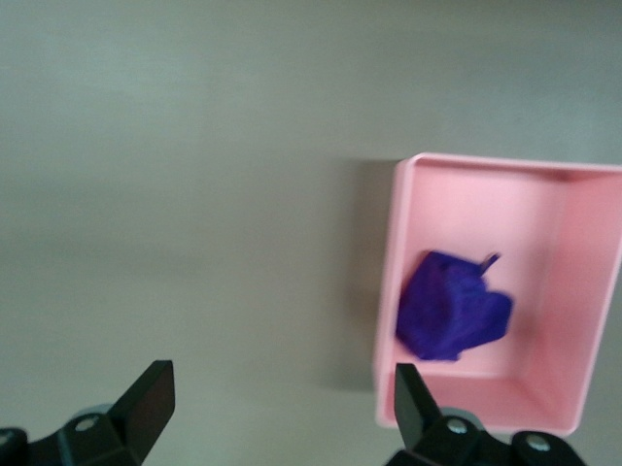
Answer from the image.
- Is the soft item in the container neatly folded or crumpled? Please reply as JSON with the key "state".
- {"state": "crumpled"}
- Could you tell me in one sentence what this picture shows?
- A pink rectangular bin with a crumpled bluish-purple cloth-like item inside sits on a plain greyish surface, with two dark gripper fingers at the bottom edge.
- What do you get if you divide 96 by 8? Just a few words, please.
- It's 12.
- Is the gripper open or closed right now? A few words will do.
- It is open.
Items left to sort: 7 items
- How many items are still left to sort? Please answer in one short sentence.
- There are 7 items left to sort.
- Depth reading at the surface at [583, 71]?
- 45.3 centimetres.
